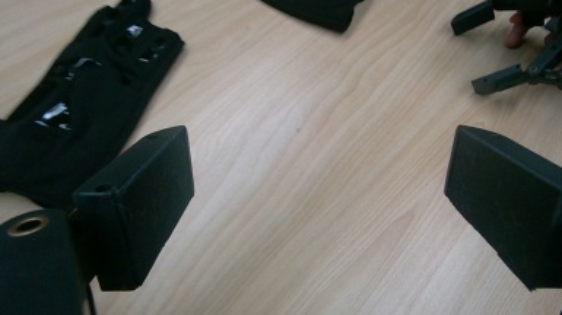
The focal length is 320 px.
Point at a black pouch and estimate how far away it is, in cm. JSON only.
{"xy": [62, 136], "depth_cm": 23.6}
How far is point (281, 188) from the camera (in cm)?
24.9
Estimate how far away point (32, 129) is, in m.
0.23
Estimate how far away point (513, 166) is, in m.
0.07
